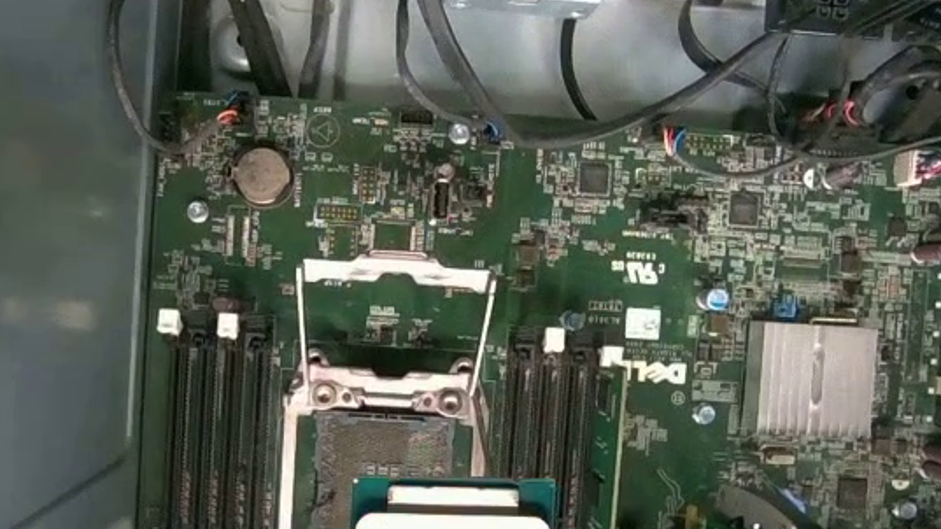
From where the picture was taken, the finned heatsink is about 0.256 metres away.
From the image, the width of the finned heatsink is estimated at 0.048 metres.
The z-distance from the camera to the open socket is 0.259 metres.
